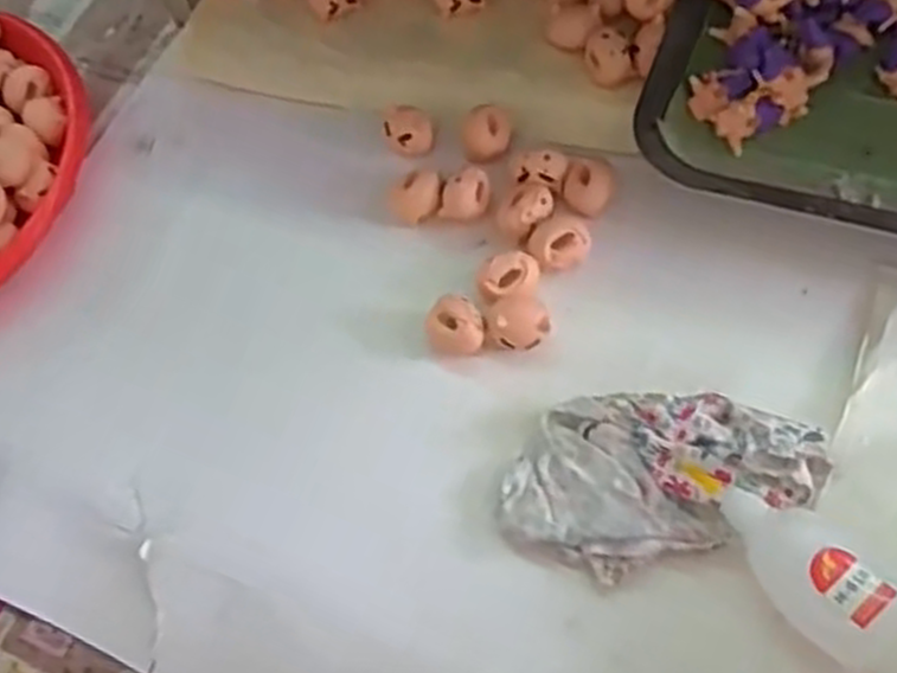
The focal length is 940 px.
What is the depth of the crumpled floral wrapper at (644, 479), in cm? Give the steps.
Opposite edges: (505, 536), (814, 427)
Real span: about 14.3 cm
Span in pixels = sqrt((814 - 505)^2 + (536 - 427)^2) = 328 px
Distance = focal length * real span / span in pixels = 940 * 14.3 / 328 = 41.0 cm
